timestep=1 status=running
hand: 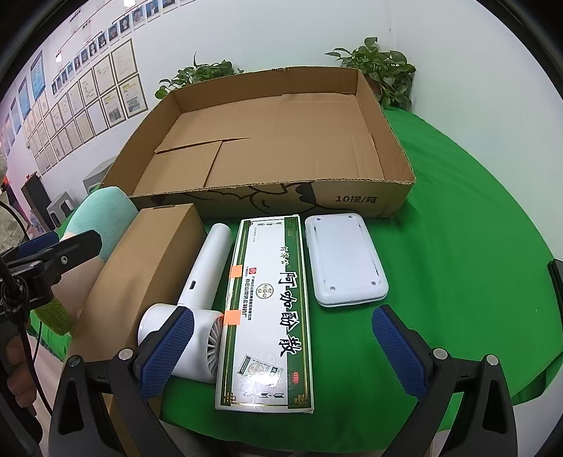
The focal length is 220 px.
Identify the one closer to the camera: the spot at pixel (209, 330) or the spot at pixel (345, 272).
The spot at pixel (209, 330)

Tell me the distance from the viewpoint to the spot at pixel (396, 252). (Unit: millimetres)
Approximately 235 mm

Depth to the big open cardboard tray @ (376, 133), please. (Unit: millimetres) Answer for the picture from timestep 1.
Approximately 344 mm

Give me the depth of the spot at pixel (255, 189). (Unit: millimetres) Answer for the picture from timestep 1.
Approximately 248 mm

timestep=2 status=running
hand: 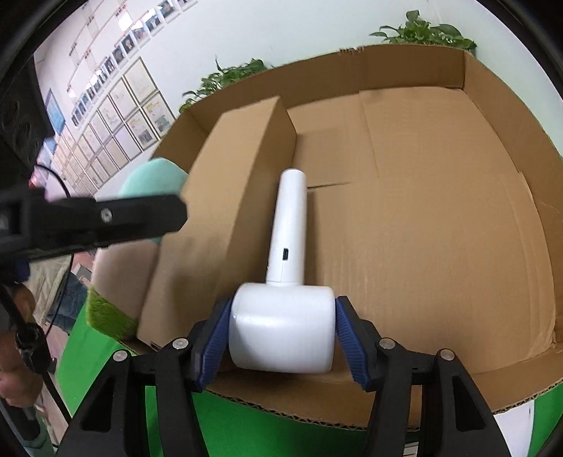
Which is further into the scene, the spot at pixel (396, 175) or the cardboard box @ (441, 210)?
The spot at pixel (396, 175)

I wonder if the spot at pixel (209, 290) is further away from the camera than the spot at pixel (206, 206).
No

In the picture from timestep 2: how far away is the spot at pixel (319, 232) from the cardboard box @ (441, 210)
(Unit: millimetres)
Approximately 92 mm

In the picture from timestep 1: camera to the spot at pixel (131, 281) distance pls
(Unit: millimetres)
Approximately 166 mm

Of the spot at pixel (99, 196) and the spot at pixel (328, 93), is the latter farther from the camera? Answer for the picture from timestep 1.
Yes

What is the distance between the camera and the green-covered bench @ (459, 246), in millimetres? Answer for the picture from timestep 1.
Approximately 228 mm

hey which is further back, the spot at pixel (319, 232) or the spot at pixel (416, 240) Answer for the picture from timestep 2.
The spot at pixel (319, 232)

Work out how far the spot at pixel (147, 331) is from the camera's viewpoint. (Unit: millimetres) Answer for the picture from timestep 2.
Approximately 126 mm

